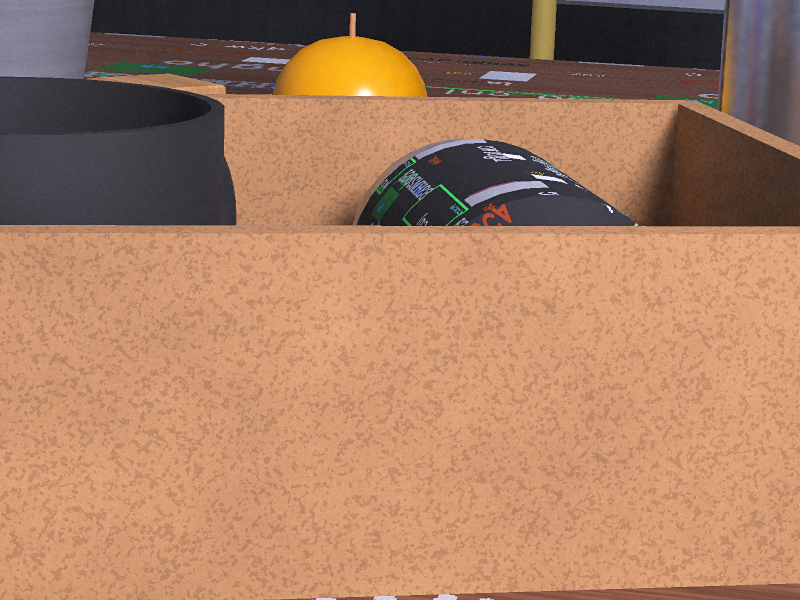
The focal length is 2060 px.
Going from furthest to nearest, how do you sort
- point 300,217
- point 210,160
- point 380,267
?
point 300,217
point 210,160
point 380,267

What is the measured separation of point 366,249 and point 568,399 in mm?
52

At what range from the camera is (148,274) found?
0.395m

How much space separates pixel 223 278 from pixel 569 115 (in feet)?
0.742

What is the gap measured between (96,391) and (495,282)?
81 millimetres

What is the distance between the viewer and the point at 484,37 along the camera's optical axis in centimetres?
358.0

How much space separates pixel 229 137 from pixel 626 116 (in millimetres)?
117

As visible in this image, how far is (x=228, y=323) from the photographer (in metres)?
0.400

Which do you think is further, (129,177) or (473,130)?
(473,130)

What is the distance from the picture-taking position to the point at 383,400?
1.342 feet

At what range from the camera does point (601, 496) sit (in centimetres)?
42.2

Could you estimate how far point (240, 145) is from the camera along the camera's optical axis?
587mm

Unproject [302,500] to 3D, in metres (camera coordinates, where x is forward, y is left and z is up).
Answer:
(0.411, 0.019, -0.040)

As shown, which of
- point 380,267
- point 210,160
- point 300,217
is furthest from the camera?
point 300,217

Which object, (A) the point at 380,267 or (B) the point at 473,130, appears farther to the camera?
(B) the point at 473,130

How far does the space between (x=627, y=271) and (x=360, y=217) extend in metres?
0.150

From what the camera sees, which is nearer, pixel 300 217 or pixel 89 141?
pixel 89 141

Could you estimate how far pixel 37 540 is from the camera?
1.322 ft

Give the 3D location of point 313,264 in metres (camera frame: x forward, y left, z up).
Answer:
(0.400, 0.017, 0.007)

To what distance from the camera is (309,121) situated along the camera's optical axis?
0.589 metres

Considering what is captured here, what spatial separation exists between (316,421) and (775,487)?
0.098 m

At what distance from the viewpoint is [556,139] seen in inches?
23.73

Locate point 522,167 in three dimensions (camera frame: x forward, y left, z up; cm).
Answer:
(51.0, -3.0, 3.3)
